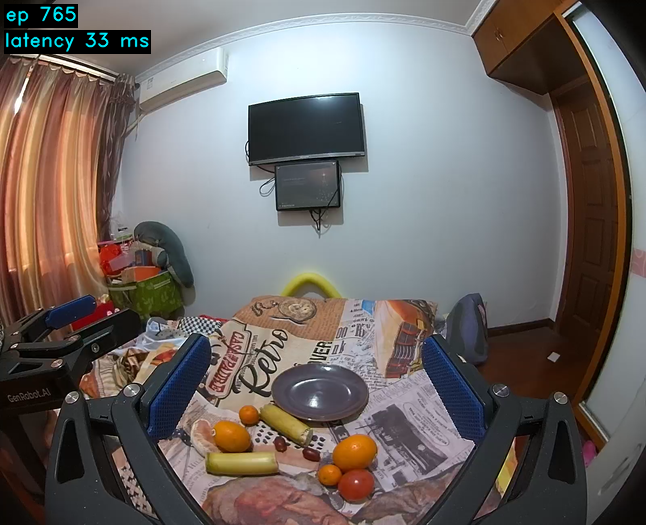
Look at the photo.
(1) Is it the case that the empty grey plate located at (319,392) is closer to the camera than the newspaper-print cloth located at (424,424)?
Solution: No.
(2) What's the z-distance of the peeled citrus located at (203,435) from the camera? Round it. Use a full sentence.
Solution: Measured from the camera, the peeled citrus located at (203,435) is 1 ft away.
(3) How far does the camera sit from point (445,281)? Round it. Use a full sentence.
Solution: From the viewpoint of this photo, point (445,281) is 5 ft away.
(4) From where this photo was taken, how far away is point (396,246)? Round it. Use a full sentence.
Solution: The camera's distance to point (396,246) comes out to 5 ft.
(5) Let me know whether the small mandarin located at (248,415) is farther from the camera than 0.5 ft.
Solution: Yes.
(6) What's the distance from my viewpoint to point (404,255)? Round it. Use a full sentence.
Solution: Seen from the camera, point (404,255) lies at a depth of 5 ft.
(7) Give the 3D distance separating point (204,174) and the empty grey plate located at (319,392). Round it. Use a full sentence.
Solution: The direct distance between point (204,174) and the empty grey plate located at (319,392) works out to 5 ft.
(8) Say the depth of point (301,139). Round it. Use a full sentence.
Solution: Point (301,139) appears at a camera distance of 4 ft.
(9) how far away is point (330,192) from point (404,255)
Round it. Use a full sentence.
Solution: The distance of point (404,255) from point (330,192) is about 2 ft.
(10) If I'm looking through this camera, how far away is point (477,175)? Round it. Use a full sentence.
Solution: Point (477,175) has a depth from the camera of 4 ft.
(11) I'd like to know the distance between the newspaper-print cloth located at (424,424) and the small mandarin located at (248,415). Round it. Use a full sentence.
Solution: The actual distance between the newspaper-print cloth located at (424,424) and the small mandarin located at (248,415) is close to 1 ft.
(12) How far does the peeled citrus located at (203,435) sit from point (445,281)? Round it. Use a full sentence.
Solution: The distance separating point (445,281) and the peeled citrus located at (203,435) is roughly 5 ft.
